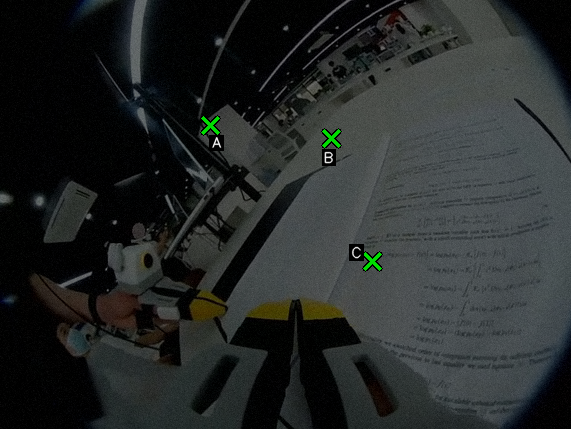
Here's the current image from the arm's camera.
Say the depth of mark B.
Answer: about 487 millimetres
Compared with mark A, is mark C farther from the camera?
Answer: no
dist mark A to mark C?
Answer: about 4903 millimetres
